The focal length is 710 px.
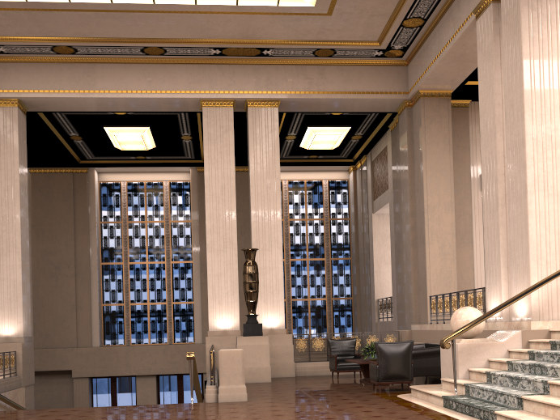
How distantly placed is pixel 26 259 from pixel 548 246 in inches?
447

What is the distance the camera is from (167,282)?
2330cm

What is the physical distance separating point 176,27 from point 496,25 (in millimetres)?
6611

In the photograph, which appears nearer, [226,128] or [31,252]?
[226,128]

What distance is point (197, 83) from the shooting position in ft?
54.8

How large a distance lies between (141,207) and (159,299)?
3.07 metres

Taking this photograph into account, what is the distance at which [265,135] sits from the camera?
16804 mm

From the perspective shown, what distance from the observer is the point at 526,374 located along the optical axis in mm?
8408

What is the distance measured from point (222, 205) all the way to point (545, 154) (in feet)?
26.0

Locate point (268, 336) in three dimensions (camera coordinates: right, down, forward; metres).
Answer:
(-0.24, 2.58, 14.47)

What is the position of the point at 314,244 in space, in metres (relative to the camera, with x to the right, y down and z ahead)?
(1.15, 1.16, 23.94)

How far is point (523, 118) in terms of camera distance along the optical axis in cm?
1057

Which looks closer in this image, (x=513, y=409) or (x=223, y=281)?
(x=513, y=409)

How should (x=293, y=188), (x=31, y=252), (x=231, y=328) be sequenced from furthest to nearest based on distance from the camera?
(x=293, y=188)
(x=31, y=252)
(x=231, y=328)

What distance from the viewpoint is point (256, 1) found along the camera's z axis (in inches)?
561

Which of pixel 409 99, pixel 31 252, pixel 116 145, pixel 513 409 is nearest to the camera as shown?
pixel 513 409

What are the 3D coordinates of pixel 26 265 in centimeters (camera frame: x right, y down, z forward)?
(-574, 125, 1625)

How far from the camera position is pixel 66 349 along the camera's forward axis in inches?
856

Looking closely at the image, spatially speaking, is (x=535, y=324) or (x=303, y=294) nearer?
(x=535, y=324)

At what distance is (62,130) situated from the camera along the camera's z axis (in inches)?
768

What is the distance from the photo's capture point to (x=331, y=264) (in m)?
23.9

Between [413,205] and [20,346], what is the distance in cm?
938

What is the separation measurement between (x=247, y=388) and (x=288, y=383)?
130cm
